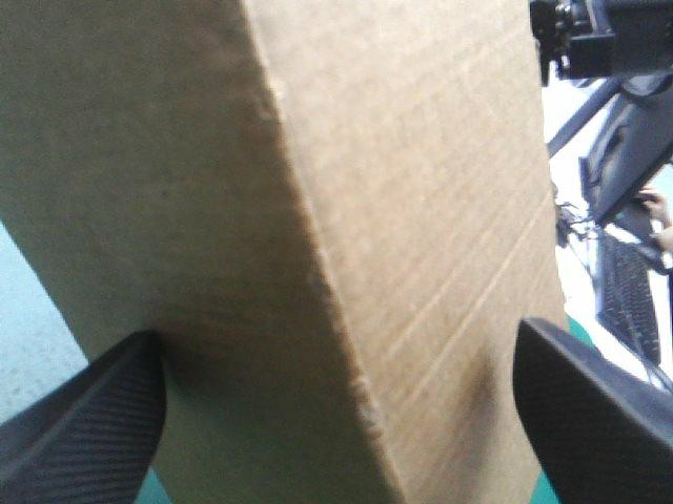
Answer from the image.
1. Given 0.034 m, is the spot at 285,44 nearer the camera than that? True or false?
False.
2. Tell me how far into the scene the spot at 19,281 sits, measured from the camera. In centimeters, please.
Approximately 43.0 cm.
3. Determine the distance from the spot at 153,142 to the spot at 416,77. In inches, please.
Approximately 2.0 in.
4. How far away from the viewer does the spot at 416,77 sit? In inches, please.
Approximately 4.1 in.
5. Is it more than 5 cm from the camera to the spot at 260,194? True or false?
True.
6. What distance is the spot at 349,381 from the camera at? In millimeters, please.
Approximately 86 mm.
